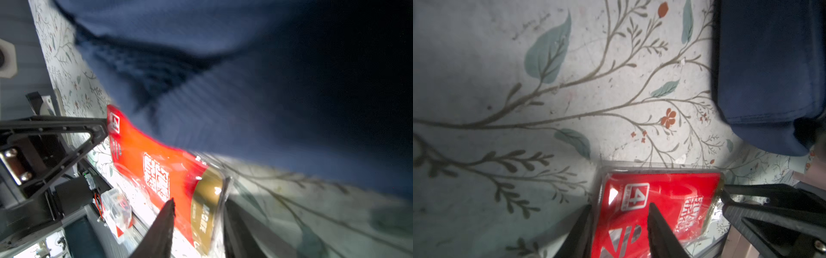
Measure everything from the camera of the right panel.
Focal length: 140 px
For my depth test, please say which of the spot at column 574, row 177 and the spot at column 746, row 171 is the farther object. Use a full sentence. As for the spot at column 574, row 177 and the spot at column 746, row 171, the farther away is the spot at column 746, row 171.
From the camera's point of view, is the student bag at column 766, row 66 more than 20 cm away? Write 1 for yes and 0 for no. 0
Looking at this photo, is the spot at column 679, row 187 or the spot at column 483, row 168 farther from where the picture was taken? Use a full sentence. For the spot at column 679, row 187 versus the spot at column 483, row 168, the deeper object is the spot at column 679, row 187.
